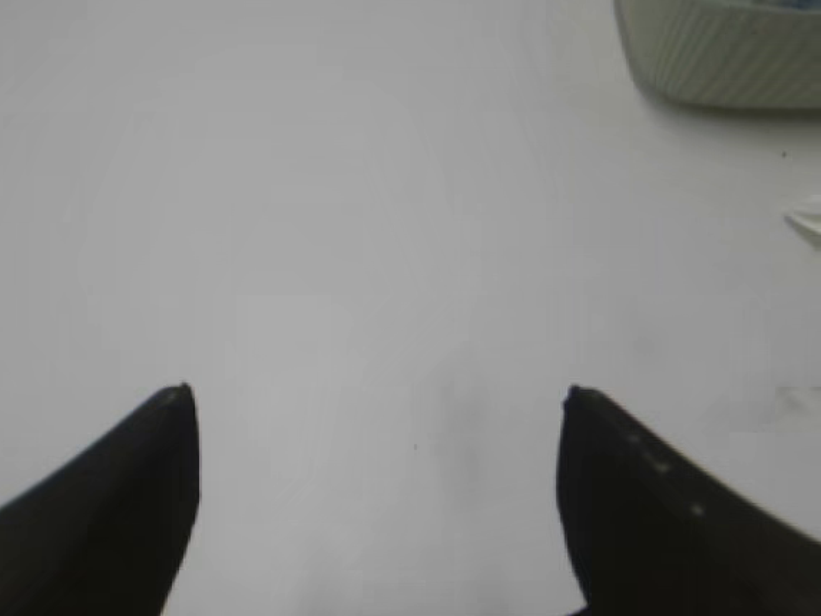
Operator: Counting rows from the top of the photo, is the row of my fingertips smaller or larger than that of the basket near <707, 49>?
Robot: The row number is larger for the fingertips.
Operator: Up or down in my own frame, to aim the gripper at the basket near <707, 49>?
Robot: It's up in the gripper's frame.
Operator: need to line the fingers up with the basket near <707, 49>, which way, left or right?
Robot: Easy: right.
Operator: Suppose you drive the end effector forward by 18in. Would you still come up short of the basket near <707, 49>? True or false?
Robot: False.
